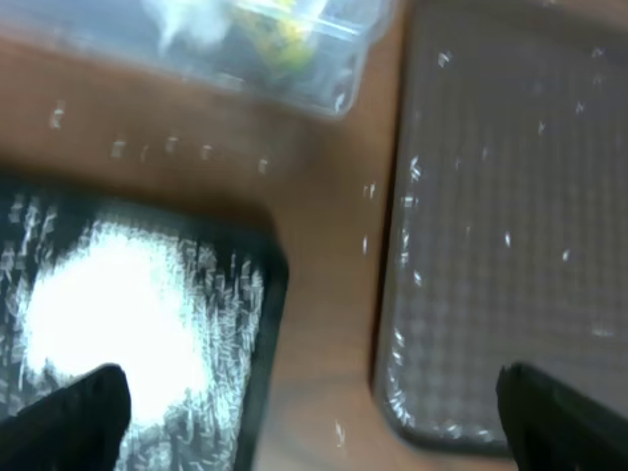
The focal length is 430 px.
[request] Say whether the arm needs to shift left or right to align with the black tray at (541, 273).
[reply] Right, no doubt.
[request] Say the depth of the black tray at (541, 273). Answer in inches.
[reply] It's roughly 14.2 in from the lens.
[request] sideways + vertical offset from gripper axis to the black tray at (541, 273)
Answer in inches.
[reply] Shift 7.6 in right and 4.6 in down.
